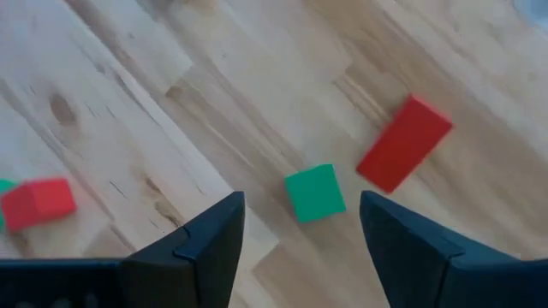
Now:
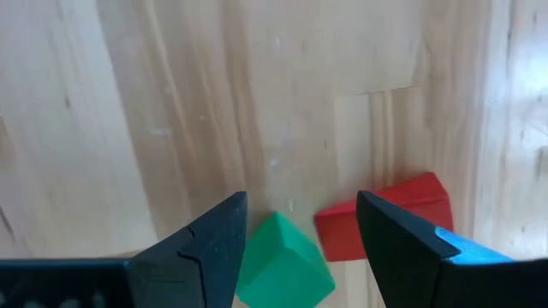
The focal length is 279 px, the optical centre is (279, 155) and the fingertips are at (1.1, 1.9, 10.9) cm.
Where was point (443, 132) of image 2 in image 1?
[397, 67]
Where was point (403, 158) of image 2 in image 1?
[384, 99]
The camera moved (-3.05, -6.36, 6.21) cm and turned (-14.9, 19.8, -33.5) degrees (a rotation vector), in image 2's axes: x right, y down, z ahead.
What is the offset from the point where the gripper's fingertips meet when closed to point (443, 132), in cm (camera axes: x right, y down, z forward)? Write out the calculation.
In image 1: (397, 67)
Lens distortion: small
Without the rotation = (397, 67) rotated by (14.9, -19.8, 33.5) degrees = (352, 52)
Disparity in x = 352 − 443 = -91 px
Pixels from centre = 352 − 279 = 73 px
Depth = (focal length × move right − pixels from centre × move ahead) ÷ disparity = (279 × (-3.05) − 73 × 6.21) ÷ (-91) = (-850.95 − 453.33) ÷ (-91) = -1304.28 ÷ (-91) = 14.3 cm
Right of the camera = (x − centre x) × depth ÷ focal length = (443 − 279) × 14.3 ÷ 279 = 8.4 cm
Down from the camera = (y − centre y) × depth ÷ focal length = (132 − 155) × 14.3 ÷ 279 = -1.2 cm
Offset = (right, down, depth) − fingertips = (8.4, -1.2, 14.3) − (1.1, 1.9, 10.9) = (7.3, -3.1, 3.4) cm
Between the fingers? no
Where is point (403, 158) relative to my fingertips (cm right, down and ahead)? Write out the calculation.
In image 1: (384, 99)
Lens distortion: small
Without the rotation = (384, 99) rotated by (14.9, -19.8, 33.5) degrees = (324, 71)
Disparity in y = 71 − 158 = -87 px
Pixels from centre = 71 − 155 = -84 px
Depth = (focal length × move down − pixels from centre × move ahead) ÷ disparity = (279 × (-6.36) − (-84) × 6.21) ÷ (-87) = (-1774.44 − (-521.64)) ÷ (-87) = -1252.8 ÷ (-87) = 14.4 cm
Right of the camera = (x − centre x) × depth ÷ focal length = (403 − 279) × 14.4 ÷ 279 = 6.4 cm
Down from the camera = (y − centre y) × depth ÷ focal length = (158 − 155) × 14.4 ÷ 279 = 0.2 cm
Offset = (right, down, depth) − fingertips = (6.4, 0.2, 14.4) − (1.1, 1.9, 10.9) = (5.3, -1.7, 3.5) cm
Between the fingers? no
